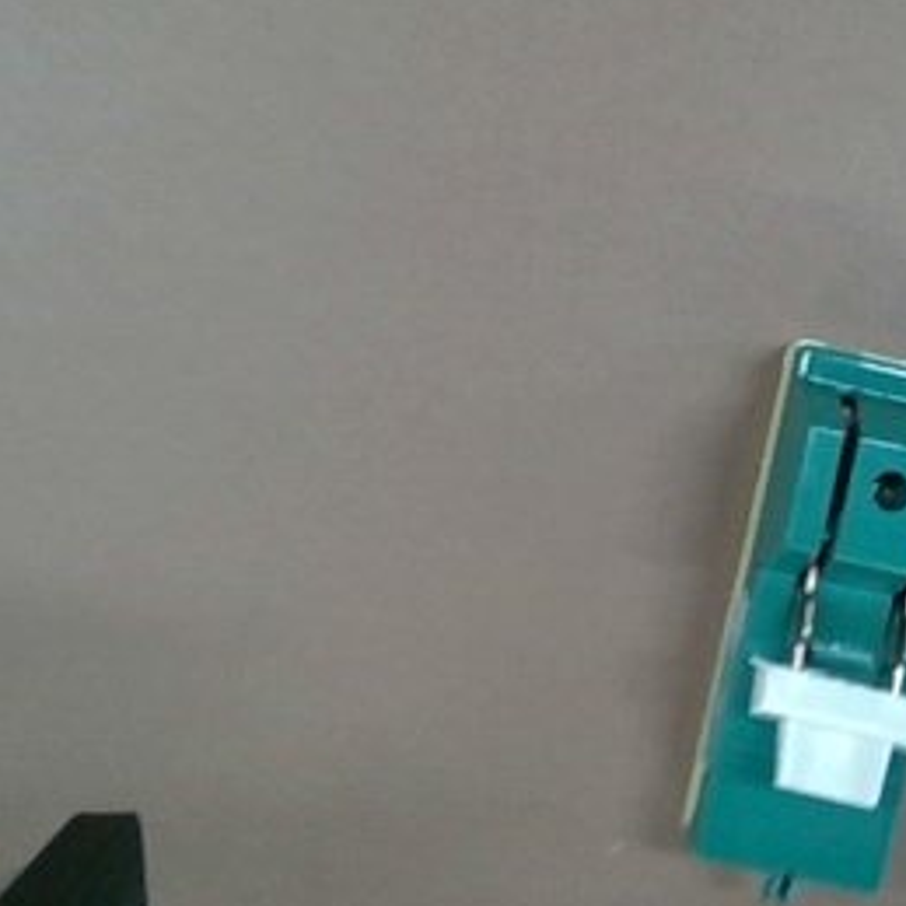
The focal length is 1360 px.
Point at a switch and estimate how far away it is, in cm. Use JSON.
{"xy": [851, 613], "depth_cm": 29.8}
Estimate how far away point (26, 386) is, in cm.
32.7
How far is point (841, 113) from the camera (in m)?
0.338
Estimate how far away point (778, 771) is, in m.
0.290
